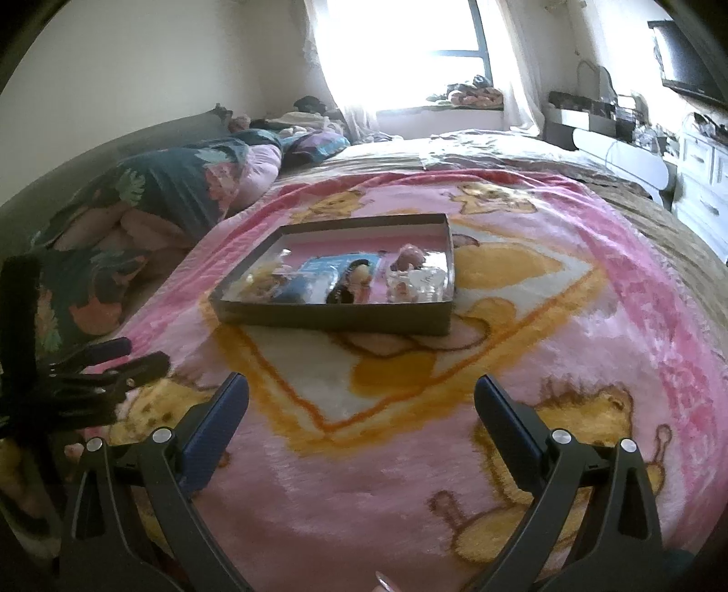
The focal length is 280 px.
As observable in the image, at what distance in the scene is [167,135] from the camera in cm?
125.9

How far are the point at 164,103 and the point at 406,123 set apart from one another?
2.229m

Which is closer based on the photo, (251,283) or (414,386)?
(414,386)

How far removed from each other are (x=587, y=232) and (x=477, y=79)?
2691 mm

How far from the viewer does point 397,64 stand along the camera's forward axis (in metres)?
2.168

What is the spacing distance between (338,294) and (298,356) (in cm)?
7.6

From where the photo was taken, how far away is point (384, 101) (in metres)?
2.443

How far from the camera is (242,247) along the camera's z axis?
0.564m

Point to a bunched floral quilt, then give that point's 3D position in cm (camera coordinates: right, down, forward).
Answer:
(173, 191), at (-43.8, -25.0, 50.7)

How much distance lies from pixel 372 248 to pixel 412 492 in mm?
350

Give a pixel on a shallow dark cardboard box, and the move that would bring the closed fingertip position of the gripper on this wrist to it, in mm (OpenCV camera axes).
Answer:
(336,314), offset (-26, -21, 152)

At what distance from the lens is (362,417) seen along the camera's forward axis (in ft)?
0.675

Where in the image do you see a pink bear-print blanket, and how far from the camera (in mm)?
(523, 364), 213 mm

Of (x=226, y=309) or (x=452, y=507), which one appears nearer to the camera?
(x=452, y=507)

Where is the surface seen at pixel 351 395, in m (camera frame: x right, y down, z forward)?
(-0.009, 0.081, 0.226)

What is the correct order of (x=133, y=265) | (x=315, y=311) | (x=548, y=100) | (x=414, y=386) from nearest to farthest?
1. (x=414, y=386)
2. (x=315, y=311)
3. (x=133, y=265)
4. (x=548, y=100)

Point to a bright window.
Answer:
(409, 46)

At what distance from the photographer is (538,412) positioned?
0.171 m

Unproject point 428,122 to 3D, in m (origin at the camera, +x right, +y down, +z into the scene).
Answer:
(0.676, -1.767, 2.333)

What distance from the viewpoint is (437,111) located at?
2.251m

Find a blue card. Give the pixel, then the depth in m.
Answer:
(328, 269), 0.398 m

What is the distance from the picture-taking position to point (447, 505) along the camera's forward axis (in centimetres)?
13.6
